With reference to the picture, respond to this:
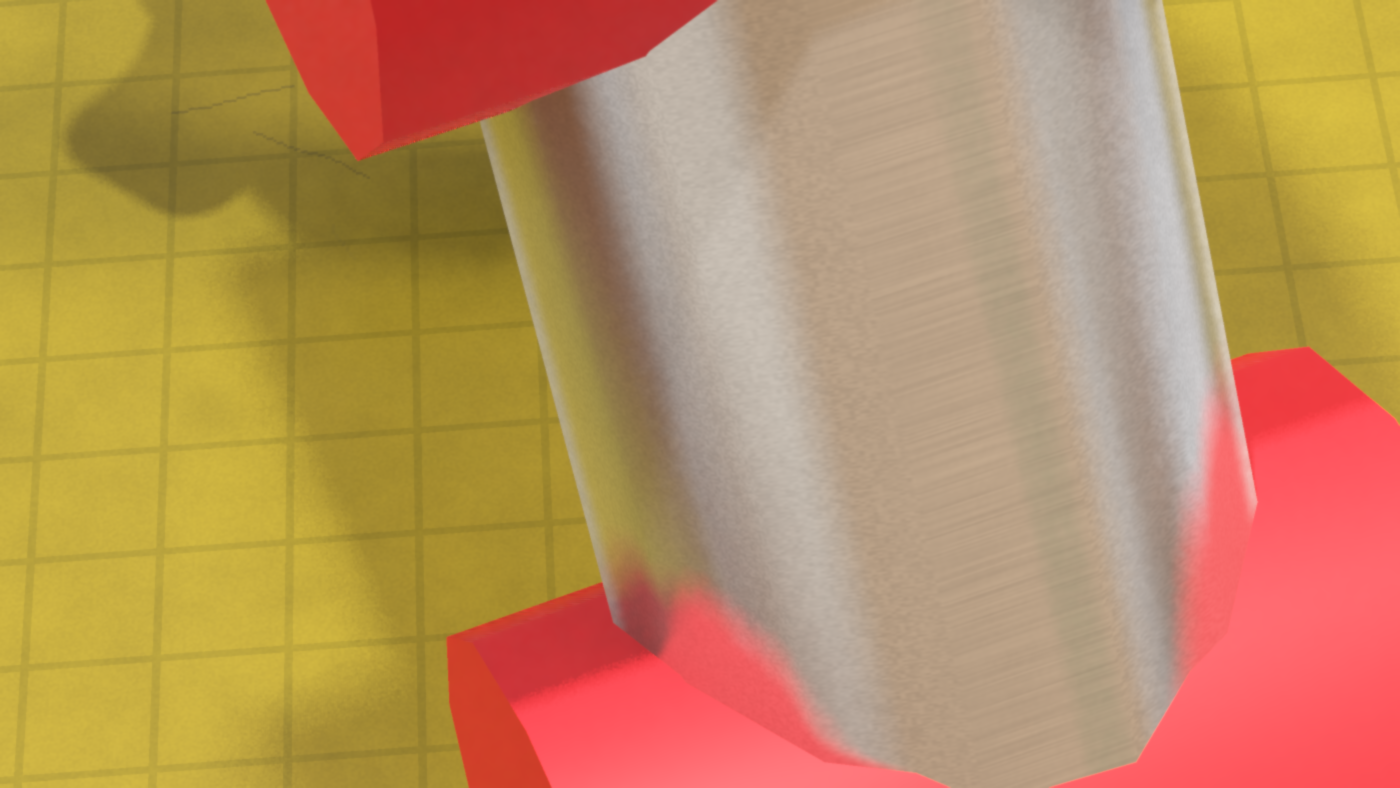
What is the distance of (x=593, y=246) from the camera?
18.19 inches

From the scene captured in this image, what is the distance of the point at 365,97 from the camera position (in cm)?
43.9

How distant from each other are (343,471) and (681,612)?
12.42 inches

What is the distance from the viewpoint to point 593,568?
77.3 centimetres

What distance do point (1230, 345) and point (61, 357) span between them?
0.233 meters

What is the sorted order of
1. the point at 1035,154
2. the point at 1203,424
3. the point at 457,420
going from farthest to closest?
the point at 457,420 → the point at 1203,424 → the point at 1035,154

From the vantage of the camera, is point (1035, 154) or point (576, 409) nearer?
point (1035, 154)

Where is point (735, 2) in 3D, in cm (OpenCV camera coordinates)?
(0.4, -4.2, 43.9)

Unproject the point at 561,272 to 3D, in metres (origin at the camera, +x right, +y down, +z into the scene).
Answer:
(-0.016, -0.014, 0.470)

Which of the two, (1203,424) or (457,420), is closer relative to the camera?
(1203,424)

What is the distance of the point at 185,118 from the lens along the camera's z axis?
2.789ft

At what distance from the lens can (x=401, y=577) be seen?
773mm

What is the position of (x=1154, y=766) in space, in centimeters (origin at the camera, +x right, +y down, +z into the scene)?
(5.4, 4.4, 48.2)

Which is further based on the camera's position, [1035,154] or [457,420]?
[457,420]

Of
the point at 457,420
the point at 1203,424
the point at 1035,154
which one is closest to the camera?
the point at 1035,154

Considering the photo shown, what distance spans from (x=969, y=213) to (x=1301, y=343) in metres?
0.359

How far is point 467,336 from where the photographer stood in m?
0.810

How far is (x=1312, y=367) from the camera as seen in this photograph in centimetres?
52.3

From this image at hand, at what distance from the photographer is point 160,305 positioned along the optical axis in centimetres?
81.9

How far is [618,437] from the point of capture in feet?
1.558

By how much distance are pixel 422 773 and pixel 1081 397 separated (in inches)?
12.00

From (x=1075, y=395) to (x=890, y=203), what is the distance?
0.034 m

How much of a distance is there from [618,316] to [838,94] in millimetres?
41
